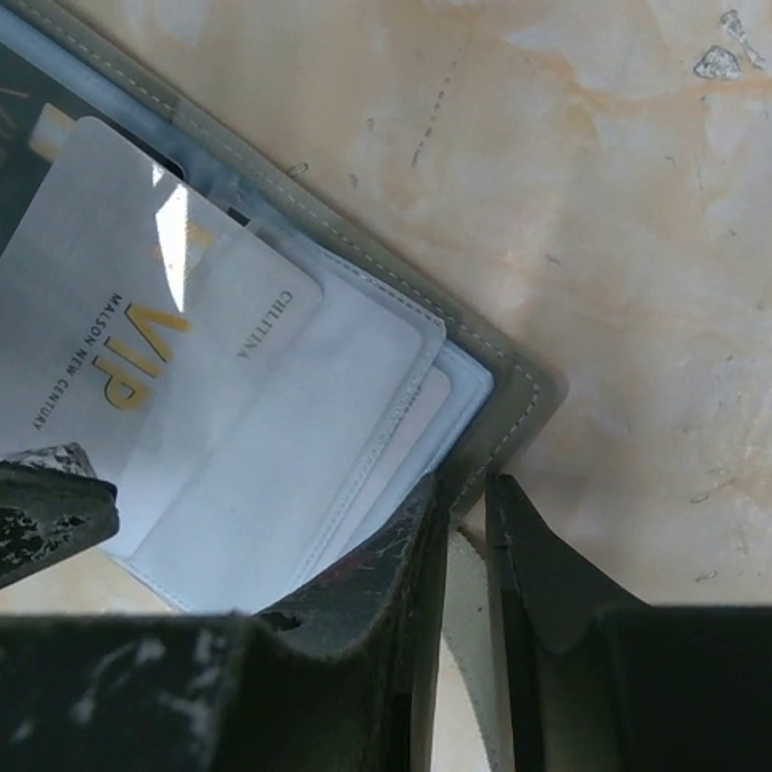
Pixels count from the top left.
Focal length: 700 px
**Question:** Is this statement false or true: the white VIP card at pixel (x=142, y=312) is not to the left of the dark VIP card at pixel (x=0, y=111)?
**Answer:** True

**Question:** Scanning the photo from the right edge inward, does the white VIP card at pixel (x=142, y=312) show up earlier than the dark VIP card at pixel (x=0, y=111)?
**Answer:** Yes

**Question:** Using screen coordinates where y increases downward, is the dy needed to move a cursor from the white VIP card at pixel (x=142, y=312) to the dark VIP card at pixel (x=0, y=111) negative or positive?
**Answer:** Negative

